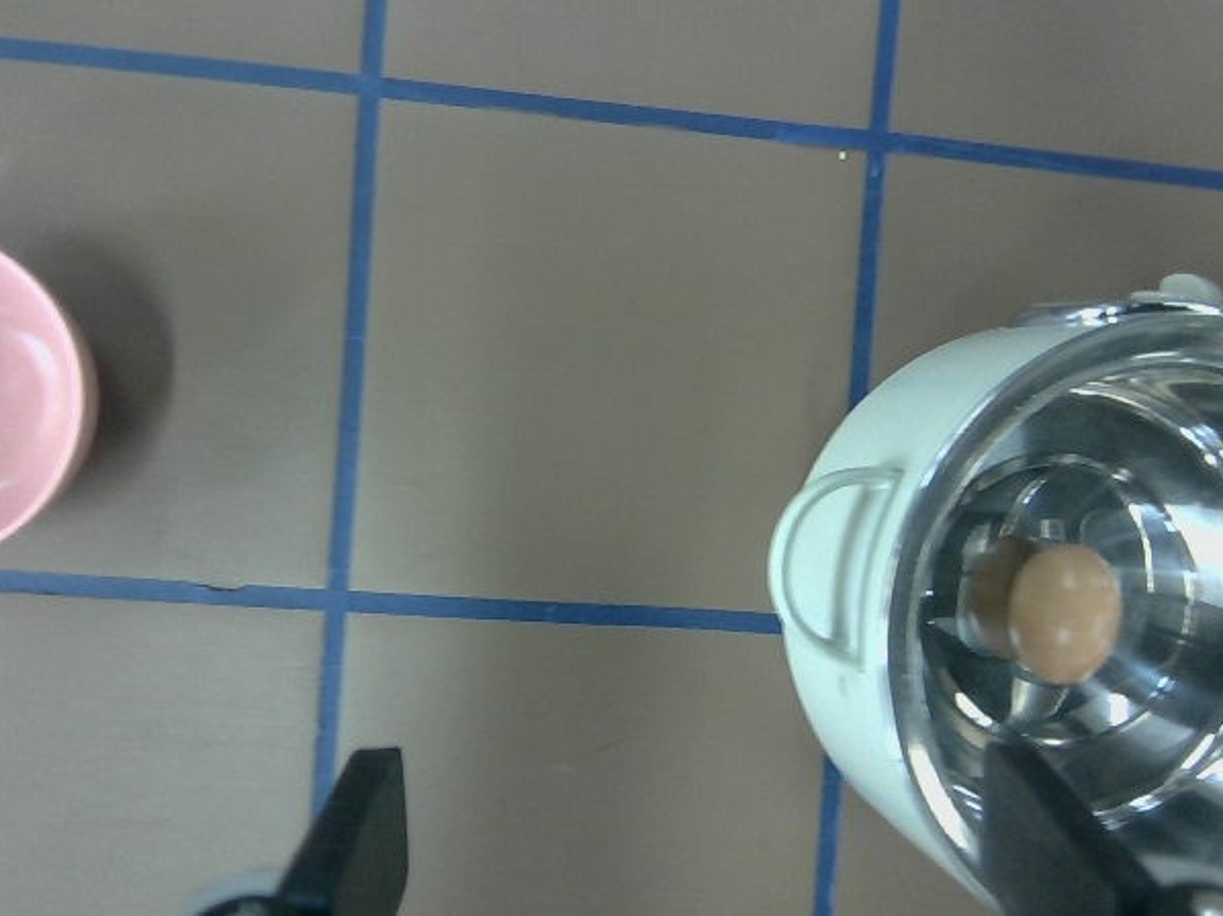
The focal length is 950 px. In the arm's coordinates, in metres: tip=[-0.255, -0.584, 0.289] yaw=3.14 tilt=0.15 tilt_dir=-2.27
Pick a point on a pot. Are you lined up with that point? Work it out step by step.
Pot: at (1013, 548)
Where the gripper would land: (580, 558)
Error right in the image ≈ 0.185 m
Error up in the image ≈ 0.006 m
Image right, in the arm's axes = (cos(yaw), sin(yaw)) = (cos(3.14), sin(3.14)) = (-1.000, 0.002)
Image up, in the arm's axes = (-sin(yaw), cos(yaw)) = (-0.002, -1.000)
Move = error right * image right + error up * image up = 0.185 * (-1.000, 0.002) + 0.006 * (-0.002, -1.000) = (-0.185, -0.006) m
New position = tip + move = (-0.255, -0.584) + (-0.185, -0.006) = (-0.440, -0.590) m
Length of the move = sqrt((-0.185)^2 + (-0.006)^2) = 0.185 m
Lined up (within 0.02 m)? 0.185 >= 0.02, so no
